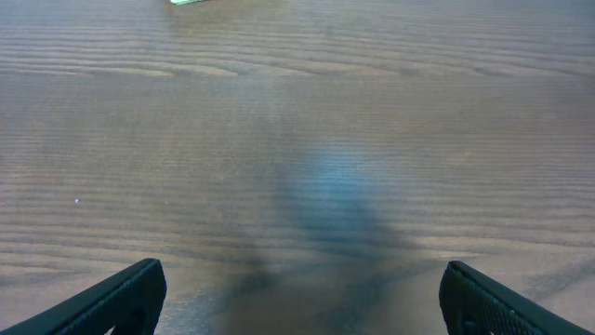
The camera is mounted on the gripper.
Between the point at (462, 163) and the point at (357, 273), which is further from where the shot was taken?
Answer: the point at (462, 163)
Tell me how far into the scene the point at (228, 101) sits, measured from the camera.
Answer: 27.0 cm
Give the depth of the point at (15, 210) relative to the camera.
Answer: 20.8 cm
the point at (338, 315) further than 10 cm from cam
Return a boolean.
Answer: true
